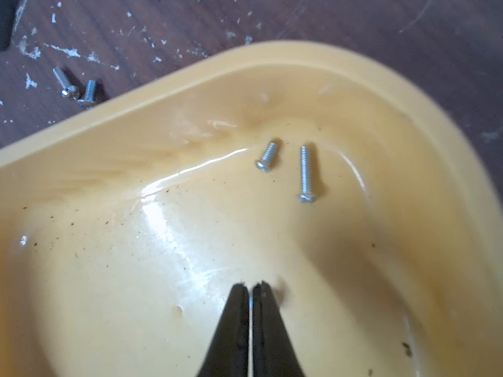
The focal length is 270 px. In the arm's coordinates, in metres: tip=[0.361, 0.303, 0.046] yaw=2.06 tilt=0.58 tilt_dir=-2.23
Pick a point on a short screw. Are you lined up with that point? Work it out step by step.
Short screw: pixel (263, 164)
Where the gripper would land: (265, 269)
Error right in the picture ≈ 0.000 m
Error up in the picture ≈ 0.047 m
Picture right, in the arm's axes = (cos(yaw), sin(yaw)) = (cos(2.06), sin(2.06)) = (-0.470, 0.883)
Picture up, in the arm's axes = (-sin(yaw), cos(yaw)) = (-0.883, -0.470)
Move = error right · picture right + error up · picture up = 0.000 · (-0.470, 0.883) + 0.047 · (-0.883, -0.470) = (-0.042, -0.022) m
Goal = tip + move = (0.361, 0.303) + (-0.042, -0.022) = (0.319, 0.281) m
Distance to move = √((-0.042)² + (-0.022)²) = 0.047 m
Lined up (within 0.02 m)? 0.047 ≥ 0.02, so no
